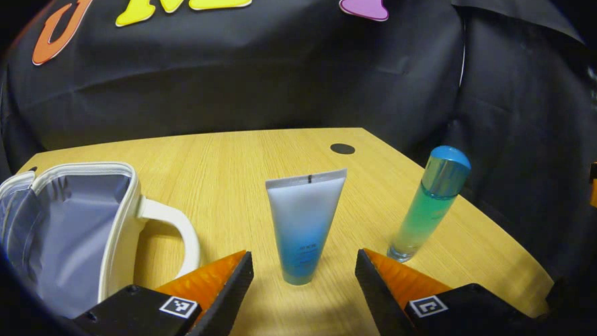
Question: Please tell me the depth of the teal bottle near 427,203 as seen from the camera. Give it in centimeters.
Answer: 14.7 cm

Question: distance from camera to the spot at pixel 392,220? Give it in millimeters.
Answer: 250 mm

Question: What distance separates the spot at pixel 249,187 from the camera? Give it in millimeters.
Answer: 297 mm

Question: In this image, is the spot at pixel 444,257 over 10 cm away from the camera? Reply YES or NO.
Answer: YES

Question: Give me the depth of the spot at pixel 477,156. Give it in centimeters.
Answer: 53.2 cm

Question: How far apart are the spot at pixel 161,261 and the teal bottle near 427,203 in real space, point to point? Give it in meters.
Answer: 0.258 m

